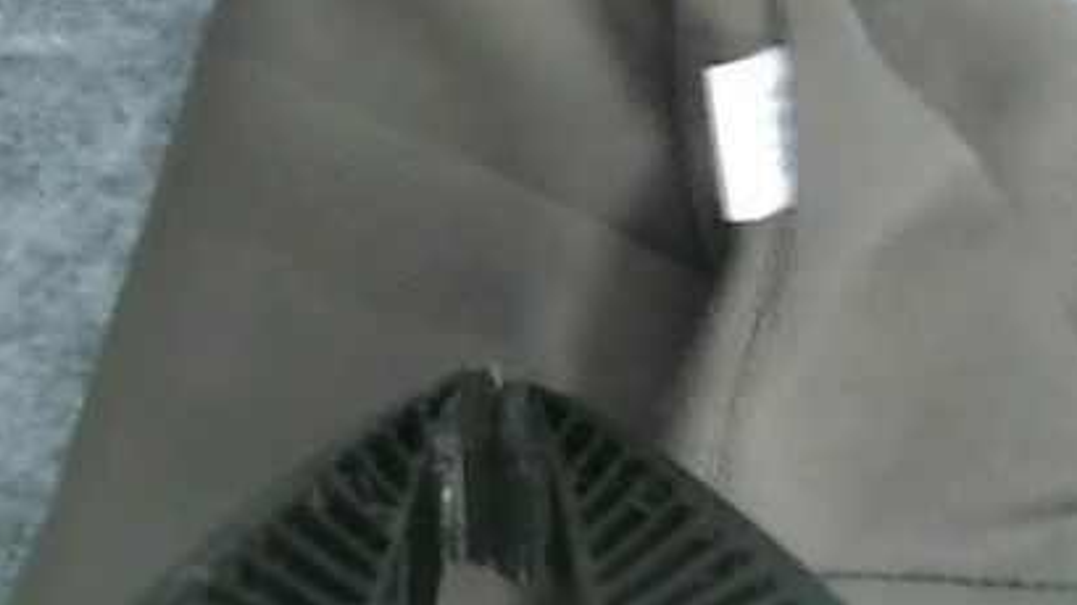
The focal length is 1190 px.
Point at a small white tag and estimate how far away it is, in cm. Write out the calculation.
Position in the image: (749, 93)
Endpoints: (745, 59), (765, 215)
Size in pixels = sqrt((765 - 745)^2 + (215 - 59)^2) = 157 px
Physical size ≈ 1.9 cm
Distance = focal length * physical size / size in pixels = 1190 * 1.9 / 157 = 14.4 cm
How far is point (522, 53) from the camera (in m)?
0.145
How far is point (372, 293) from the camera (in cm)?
14.4
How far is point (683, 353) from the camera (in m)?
0.143
